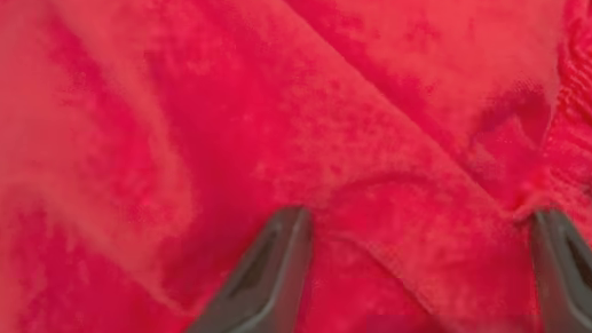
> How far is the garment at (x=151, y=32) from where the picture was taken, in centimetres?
Approximately 10.2cm
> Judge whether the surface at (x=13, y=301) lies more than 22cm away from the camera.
No
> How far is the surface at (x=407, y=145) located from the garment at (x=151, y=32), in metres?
Approximately 0.048m
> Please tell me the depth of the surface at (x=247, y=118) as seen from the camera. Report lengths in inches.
Approximately 4.1in
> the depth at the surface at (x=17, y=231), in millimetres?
Approximately 97mm
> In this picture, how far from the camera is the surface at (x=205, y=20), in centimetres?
Approximately 10.4cm
